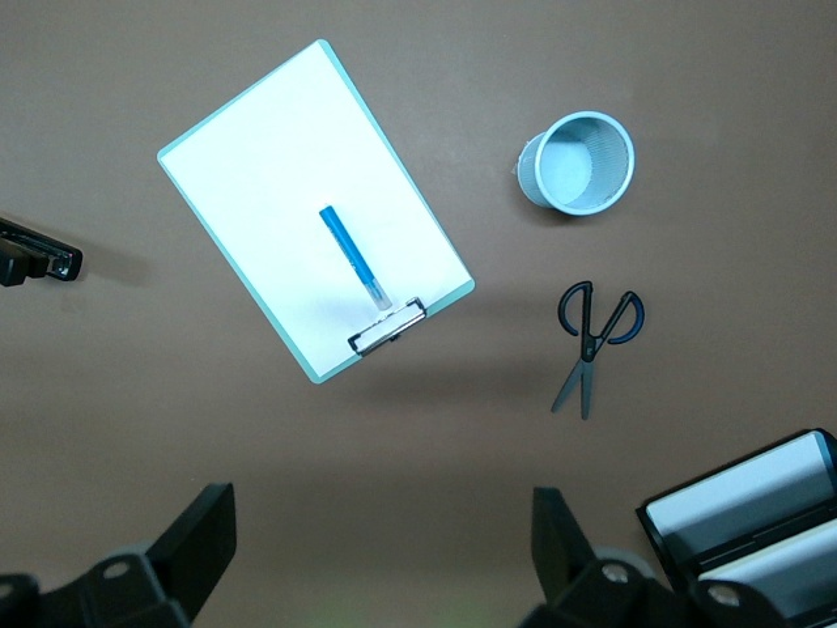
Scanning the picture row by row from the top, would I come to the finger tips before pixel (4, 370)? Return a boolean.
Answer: False.
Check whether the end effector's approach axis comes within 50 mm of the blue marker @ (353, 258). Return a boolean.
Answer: False
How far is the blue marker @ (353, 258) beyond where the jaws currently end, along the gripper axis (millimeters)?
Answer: 400 mm.
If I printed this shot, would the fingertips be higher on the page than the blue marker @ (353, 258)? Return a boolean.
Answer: False.
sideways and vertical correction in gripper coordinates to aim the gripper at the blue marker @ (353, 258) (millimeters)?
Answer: Left: 59 mm, then up: 77 mm.
